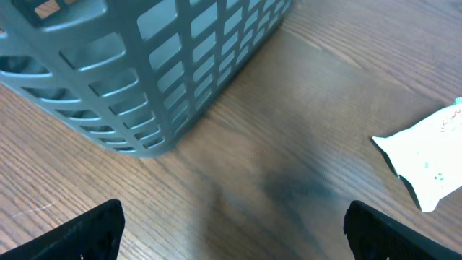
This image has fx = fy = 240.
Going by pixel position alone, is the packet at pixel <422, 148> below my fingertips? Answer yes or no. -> no
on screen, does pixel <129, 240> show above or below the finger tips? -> below
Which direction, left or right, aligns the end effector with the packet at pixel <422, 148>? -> right
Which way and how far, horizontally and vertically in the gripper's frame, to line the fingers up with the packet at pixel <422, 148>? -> right 19.9 centimetres and down 5.2 centimetres
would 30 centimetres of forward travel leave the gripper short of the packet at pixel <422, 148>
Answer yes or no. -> no
